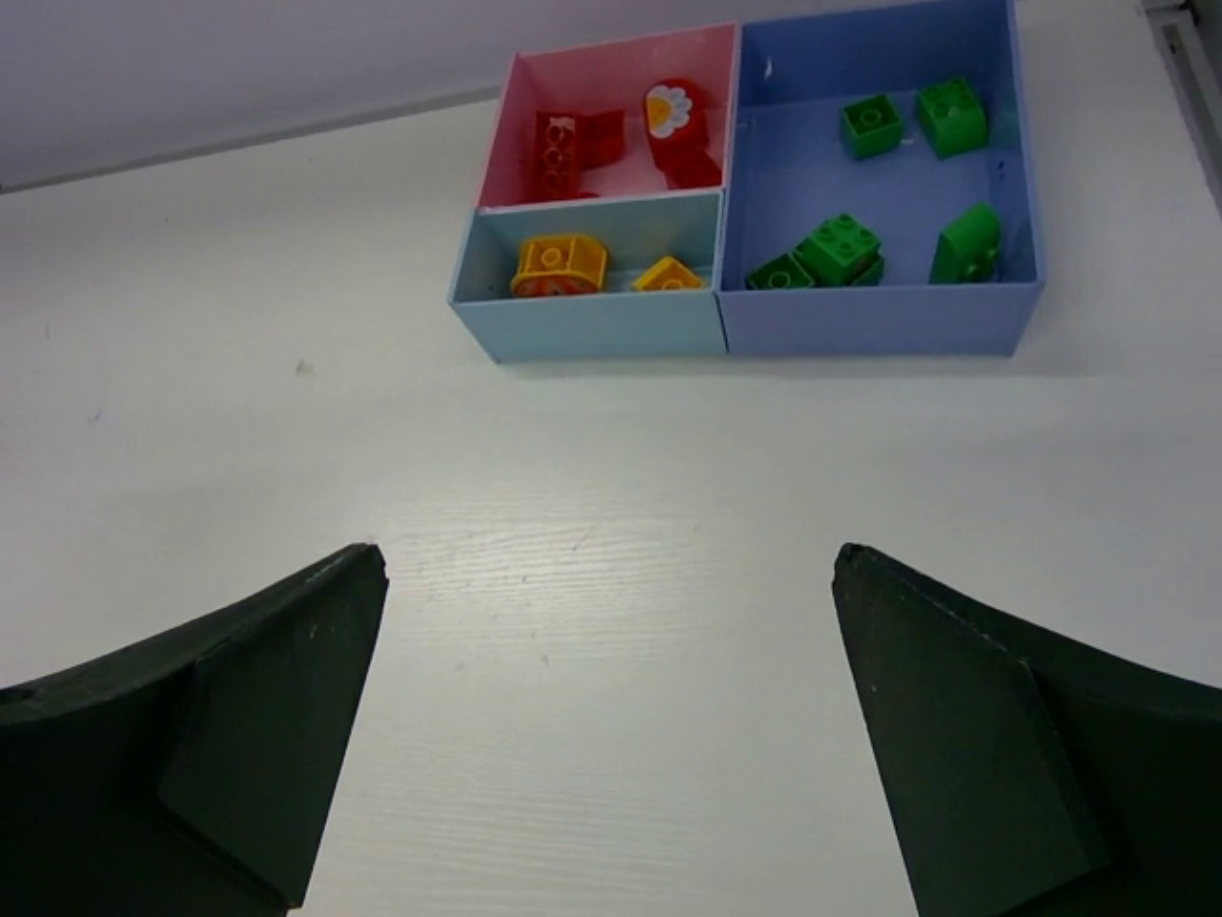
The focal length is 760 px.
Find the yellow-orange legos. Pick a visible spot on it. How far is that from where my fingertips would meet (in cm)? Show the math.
Where the fingertips would meet: at (604, 560), depth ≈ 14.9 cm
Yellow-orange legos: at (558, 262), depth ≈ 49.2 cm
Forward = object depth - fingertip depth = 49.2 - 14.9 = 34.3 cm
Right of the fingertips ≈ -3.0 cm
Down from the fingertips ≈ -14.7 cm
Straight-line distance = sqrt(forward^2 + right^2 + down^2) = sqrt(34.3^2 + (-3.0)^2 + (-14.7)^2) = 37.4 cm
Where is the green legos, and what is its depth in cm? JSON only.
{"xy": [837, 249], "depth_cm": 43.6}
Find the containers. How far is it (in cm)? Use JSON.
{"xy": [728, 230], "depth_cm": 44.4}
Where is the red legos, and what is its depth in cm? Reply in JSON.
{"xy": [564, 144], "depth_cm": 56.1}
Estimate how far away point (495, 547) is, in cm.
46.8
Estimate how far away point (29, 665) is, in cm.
52.4
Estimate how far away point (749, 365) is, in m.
0.475
